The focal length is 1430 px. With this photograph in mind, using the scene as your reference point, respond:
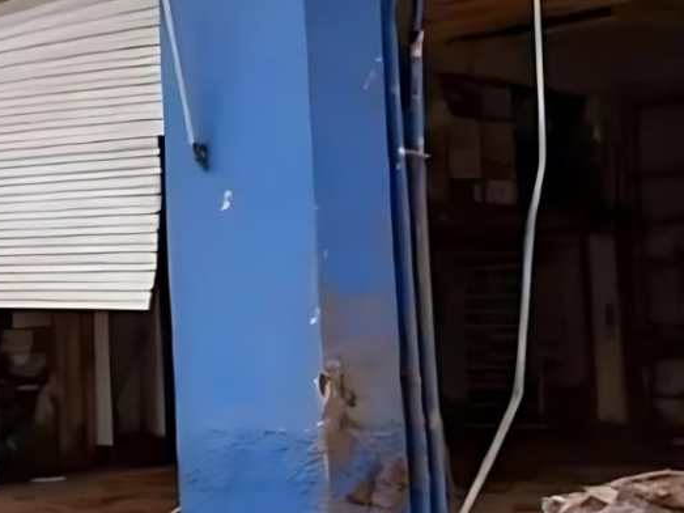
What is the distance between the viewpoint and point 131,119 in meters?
5.40

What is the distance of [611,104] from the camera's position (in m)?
11.8

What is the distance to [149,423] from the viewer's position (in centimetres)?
967

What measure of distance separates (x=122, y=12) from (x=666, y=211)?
7.42 meters

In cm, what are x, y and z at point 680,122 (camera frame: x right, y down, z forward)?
(269, -108, 1194)

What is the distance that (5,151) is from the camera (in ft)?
19.1

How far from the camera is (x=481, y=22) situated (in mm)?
8117

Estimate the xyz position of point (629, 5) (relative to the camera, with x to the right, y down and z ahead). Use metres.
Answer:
(1.57, -1.39, 8.16)

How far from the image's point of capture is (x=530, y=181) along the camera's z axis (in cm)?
1141

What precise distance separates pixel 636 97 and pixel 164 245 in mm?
6790

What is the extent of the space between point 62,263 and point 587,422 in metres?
7.21

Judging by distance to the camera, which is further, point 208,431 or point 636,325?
point 636,325

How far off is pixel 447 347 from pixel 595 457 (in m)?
2.00

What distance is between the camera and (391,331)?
16.5 feet

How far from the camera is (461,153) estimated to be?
10.5 metres

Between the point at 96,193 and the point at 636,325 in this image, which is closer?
the point at 96,193

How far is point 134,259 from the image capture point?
5.32 meters

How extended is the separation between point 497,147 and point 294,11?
607 centimetres

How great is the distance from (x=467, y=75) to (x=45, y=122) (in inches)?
187

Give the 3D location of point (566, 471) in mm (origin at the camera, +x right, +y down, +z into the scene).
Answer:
(1324, 1287, 8834)
